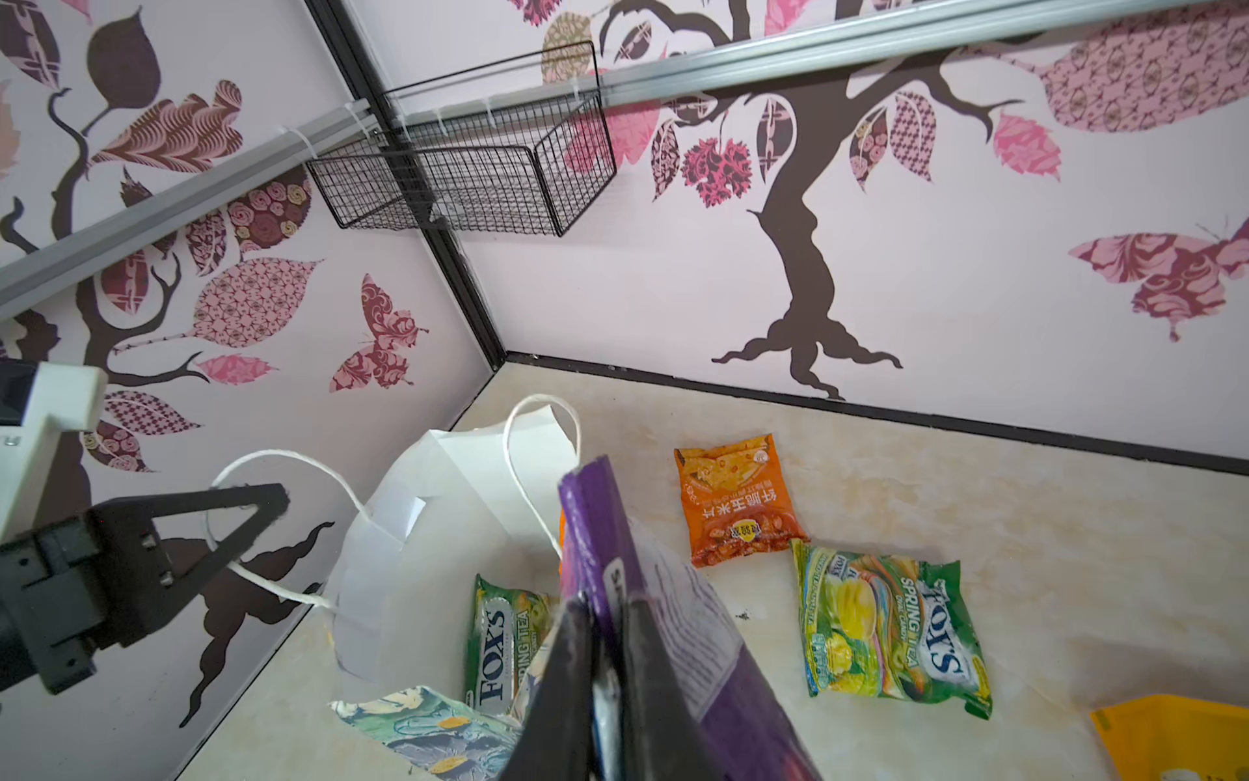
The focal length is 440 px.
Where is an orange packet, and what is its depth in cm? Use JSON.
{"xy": [734, 500], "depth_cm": 53.5}
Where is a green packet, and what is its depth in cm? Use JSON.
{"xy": [503, 643], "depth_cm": 41.7}
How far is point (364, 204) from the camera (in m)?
0.63
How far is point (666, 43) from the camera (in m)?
0.46
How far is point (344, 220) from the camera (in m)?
0.61
